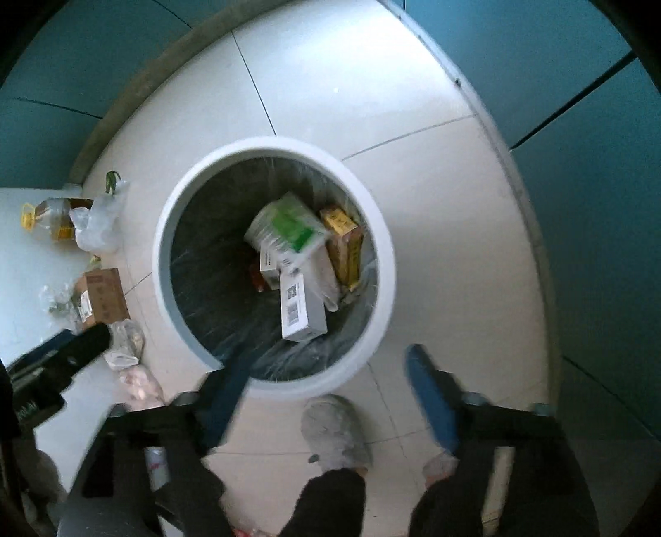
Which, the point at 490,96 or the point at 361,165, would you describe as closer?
the point at 490,96

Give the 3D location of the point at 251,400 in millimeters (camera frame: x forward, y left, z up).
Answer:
(534, 180, -284)

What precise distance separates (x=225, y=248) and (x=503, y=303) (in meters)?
0.46

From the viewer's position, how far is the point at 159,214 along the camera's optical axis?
1.763ft

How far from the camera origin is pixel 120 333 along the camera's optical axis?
564mm

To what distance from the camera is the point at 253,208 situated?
0.31 metres

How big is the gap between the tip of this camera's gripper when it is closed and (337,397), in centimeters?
40.8

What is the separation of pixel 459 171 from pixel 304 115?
0.30 metres

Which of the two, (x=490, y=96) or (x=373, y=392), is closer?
(x=490, y=96)

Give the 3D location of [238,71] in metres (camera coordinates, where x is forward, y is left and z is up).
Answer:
(0.433, 0.214, 0.491)

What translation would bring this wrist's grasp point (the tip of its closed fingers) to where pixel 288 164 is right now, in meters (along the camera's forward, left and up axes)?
(0.080, 0.037, 0.137)

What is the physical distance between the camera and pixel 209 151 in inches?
18.74

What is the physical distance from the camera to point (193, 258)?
10.91 inches

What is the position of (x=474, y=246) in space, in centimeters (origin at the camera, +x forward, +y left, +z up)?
(37.8, -24.3, 5.4)

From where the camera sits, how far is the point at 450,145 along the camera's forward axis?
361 millimetres

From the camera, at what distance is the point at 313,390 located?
210 millimetres

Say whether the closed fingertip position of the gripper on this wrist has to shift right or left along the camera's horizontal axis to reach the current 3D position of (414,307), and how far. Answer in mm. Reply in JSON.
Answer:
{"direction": "right", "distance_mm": 144}

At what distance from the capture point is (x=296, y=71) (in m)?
0.40

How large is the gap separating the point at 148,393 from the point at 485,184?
3.350 ft

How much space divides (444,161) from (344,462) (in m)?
0.58

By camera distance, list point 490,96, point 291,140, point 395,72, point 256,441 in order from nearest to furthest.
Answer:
point 291,140 → point 490,96 → point 395,72 → point 256,441

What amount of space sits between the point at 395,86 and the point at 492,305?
43.4 cm

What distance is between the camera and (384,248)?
165 millimetres

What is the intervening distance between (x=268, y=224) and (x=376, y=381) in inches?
13.43

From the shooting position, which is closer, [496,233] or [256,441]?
[496,233]

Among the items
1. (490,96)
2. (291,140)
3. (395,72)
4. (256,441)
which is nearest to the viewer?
(291,140)

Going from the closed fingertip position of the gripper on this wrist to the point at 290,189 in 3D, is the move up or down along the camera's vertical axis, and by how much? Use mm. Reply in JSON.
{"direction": "up", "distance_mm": 136}
